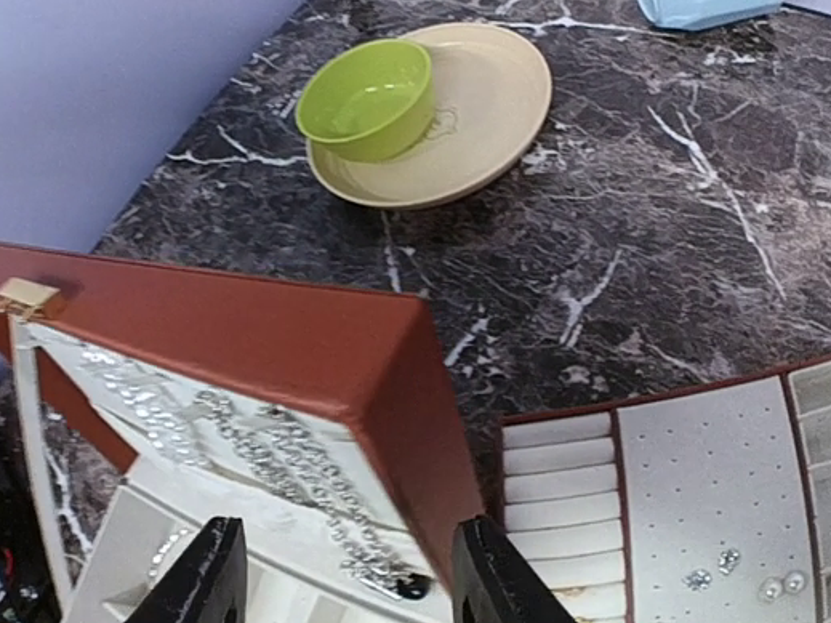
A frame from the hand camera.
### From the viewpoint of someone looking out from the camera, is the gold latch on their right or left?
left

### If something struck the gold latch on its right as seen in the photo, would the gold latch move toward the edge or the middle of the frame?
the edge

